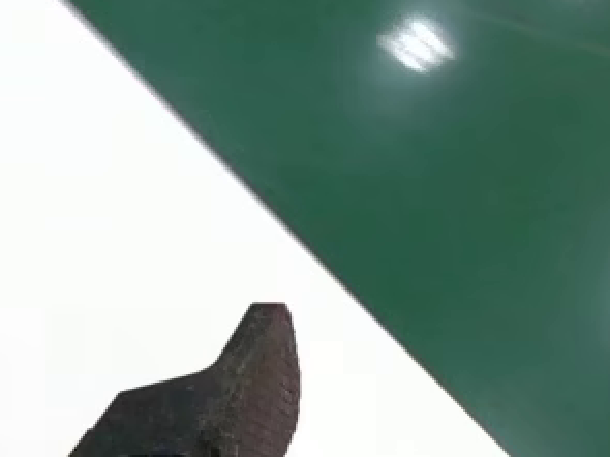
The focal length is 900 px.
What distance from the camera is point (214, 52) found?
80.0 centimetres

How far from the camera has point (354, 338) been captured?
0.624 m

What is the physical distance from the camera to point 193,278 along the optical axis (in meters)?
0.632

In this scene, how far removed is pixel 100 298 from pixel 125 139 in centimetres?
13.2

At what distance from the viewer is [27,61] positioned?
0.715 metres

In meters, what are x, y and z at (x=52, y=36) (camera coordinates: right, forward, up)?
(-0.177, 0.733, 0.139)

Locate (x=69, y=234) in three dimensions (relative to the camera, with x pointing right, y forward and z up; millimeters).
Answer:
(-146, 636, -5)

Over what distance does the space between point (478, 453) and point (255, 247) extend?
0.690 feet

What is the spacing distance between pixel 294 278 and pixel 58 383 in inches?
6.37

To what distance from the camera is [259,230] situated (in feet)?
2.177

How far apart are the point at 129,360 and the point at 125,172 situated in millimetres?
145

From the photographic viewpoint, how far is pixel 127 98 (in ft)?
2.345

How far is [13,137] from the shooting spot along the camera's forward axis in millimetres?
673

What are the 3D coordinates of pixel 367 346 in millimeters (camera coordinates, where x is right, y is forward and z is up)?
(43, 621, -80)

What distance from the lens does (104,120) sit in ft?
2.280

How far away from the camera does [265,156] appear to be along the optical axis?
0.746m
